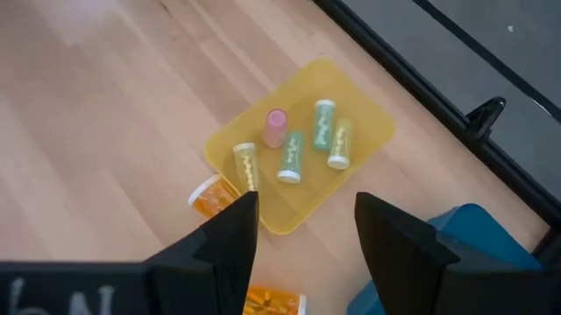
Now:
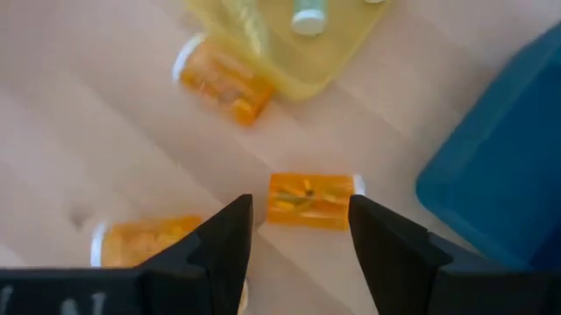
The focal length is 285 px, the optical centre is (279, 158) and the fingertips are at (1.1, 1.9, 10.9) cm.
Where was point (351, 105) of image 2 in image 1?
[311, 241]
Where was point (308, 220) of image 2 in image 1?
out of view
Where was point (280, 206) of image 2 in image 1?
[246, 309]
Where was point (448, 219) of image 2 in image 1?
out of view
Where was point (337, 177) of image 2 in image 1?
[289, 295]
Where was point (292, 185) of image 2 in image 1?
[256, 295]
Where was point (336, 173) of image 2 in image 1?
[289, 292]
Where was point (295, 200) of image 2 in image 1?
[257, 307]
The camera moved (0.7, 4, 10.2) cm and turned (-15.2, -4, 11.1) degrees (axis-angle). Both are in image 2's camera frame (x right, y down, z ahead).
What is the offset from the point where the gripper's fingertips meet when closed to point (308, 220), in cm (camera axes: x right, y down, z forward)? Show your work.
Match in image 1: out of view, so can't triangulate
Estimated depth ~ 21.9 cm
Right of the camera = (x - centre x) * depth / focal length = (308 - 279) * 21.9 / 285 = 2.2 cm
Down from the camera = (y - centre y) * depth / focal length = (220 - 158) * 21.9 / 285 = 4.8 cm
From the fingertips = (right, down, depth) - fingertips = (2.2, 4.8, 21.9) - (1.1, 1.9, 10.9) = (1.1, 2.9, 11.0) cm
Between the fingers? no
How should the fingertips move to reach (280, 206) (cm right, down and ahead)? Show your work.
Match in image 1: (246, 309)
Lens distortion: small, but the parallax is too slight for a reliable depth
Estimated depth ~ 22.0 cm
Right of the camera = (x - centre x) * depth / focal length = (280 - 279) * 22.0 / 285 = 0.1 cm
Down from the camera = (y - centre y) * depth / focal length = (206 - 158) * 22.0 / 285 = 3.7 cm
From the fingertips = (right, down, depth) - fingertips = (0.1, 3.7, 22.0) - (1.1, 1.9, 10.9) = (-1.0, 1.8, 11.1) cm
Between the fingers? no
